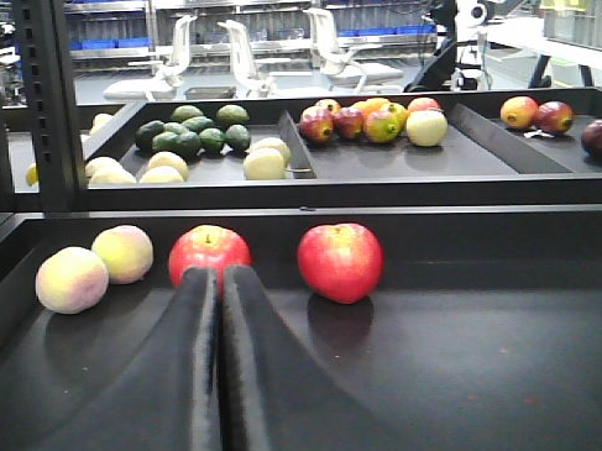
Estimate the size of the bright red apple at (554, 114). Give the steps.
Physical size ≈ 7.1 cm
Edges: (546, 132), (561, 102)
Size in pixels = sqrt((561 - 546)^2 + (132 - 102)^2) = 34 px
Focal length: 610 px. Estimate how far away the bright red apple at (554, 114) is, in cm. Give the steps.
Distance = focal length * physical size / size in pixels = 610 * 7.1 / 34 = 127.4 cm
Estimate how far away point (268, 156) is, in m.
1.07
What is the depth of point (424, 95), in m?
1.56
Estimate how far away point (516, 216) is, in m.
0.79
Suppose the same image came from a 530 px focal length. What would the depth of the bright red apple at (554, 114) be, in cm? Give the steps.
Distance = focal length * physical size / size in pixels = 530 * 7.1 / 34 = 110.7 cm
